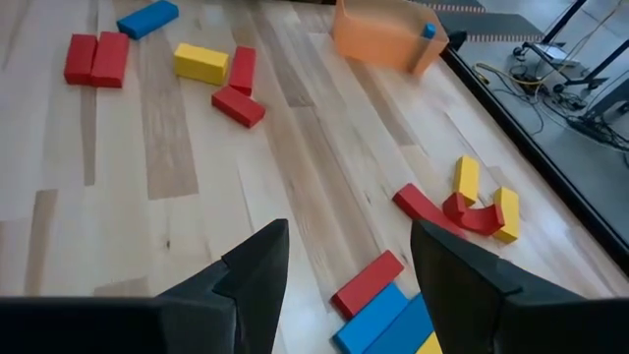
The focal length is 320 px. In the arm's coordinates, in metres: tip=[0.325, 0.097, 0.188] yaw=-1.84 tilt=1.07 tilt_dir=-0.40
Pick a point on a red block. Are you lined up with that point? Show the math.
Red block: at (355, 295)
Going straight down, the gripper lands at: (279, 351)
Offset right in the image ≈ 0.062 m
Offset up in the image ≈ 0.045 m
Image right, in the arm's axes = (cos(yaw), sin(yaw)) = (cos(-1.84), sin(-1.84)) = (-0.266, -0.964)
Image up, in the arm's axes = (-sin(yaw), cos(yaw)) = (0.964, -0.266)
Move = offset right × image right + offset up × image up = 0.062 × (-0.266, -0.964) + 0.045 × (0.964, -0.266) = (0.027, -0.072) m
Target = tip + move = (0.325, 0.097) + (0.027, -0.072) = (0.352, 0.025) m
Distance to move = √(0.027² + (-0.072)²) = 0.077 m
Lined up (within 0.02 m)? 0.077 ≥ 0.02, so no
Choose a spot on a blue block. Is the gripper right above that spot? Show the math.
Blue block: at (370, 323)
Going straight down, the gripper lands at: (279, 351)
Offset right in the image ≈ 0.074 m
Offset up in the image ≈ 0.022 m
Image right, in the arm's axes = (cos(yaw), sin(yaw)) = (cos(-1.84), sin(-1.84)) = (-0.266, -0.964)
Image up, in the arm's axes = (-sin(yaw), cos(yaw)) = (0.964, -0.266)
Move = offset right × image right + offset up × image up = 0.074 × (-0.266, -0.964) + 0.022 × (0.964, -0.266) = (0.002, -0.077) m
Target = tip + move = (0.325, 0.097) + (0.002, -0.077) = (0.327, 0.020) m
Distance to move = √(0.002² + (-0.077)²) = 0.077 m
Lined up (within 0.02 m)? 0.077 ≥ 0.02, so no
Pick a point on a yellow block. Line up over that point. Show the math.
Yellow block: at (200, 62)
Going straight down, the gripper lands at: (279, 351)
Offset right in the image ≈ -0.130 m
Offset up in the image ≈ 0.306 m
Image right, in the arm's axes = (cos(yaw), sin(yaw)) = (cos(-1.84), sin(-1.84)) = (-0.266, -0.964)
Image up, in the arm's axes = (-sin(yaw), cos(yaw)) = (0.964, -0.266)
Move = offset right × image right + offset up × image up = -0.130 × (-0.266, -0.964) + 0.306 × (0.964, -0.266) = (0.330, 0.044) m
Target = tip + move = (0.325, 0.097) + (0.330, 0.044) = (0.655, 0.141) m
Distance to move = √(0.330² + 0.044²) = 0.333 m
Lined up before moving (within 0.02 m)? 0.333 ≥ 0.02, so no
